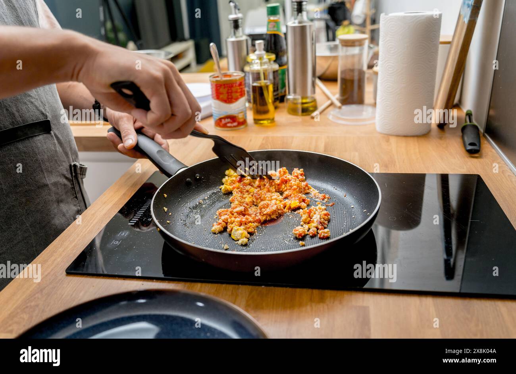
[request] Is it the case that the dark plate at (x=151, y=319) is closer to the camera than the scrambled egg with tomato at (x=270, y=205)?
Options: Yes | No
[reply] Yes
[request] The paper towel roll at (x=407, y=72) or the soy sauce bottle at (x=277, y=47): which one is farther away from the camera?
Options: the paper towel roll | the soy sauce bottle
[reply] the soy sauce bottle
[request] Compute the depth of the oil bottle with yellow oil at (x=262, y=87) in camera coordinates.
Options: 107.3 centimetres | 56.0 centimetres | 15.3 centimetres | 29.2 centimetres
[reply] 107.3 centimetres
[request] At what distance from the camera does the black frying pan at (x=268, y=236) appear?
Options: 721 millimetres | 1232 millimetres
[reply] 721 millimetres
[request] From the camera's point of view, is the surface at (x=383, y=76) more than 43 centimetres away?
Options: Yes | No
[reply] Yes
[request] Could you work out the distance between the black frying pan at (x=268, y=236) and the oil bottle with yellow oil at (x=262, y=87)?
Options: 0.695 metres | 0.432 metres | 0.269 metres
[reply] 0.432 metres
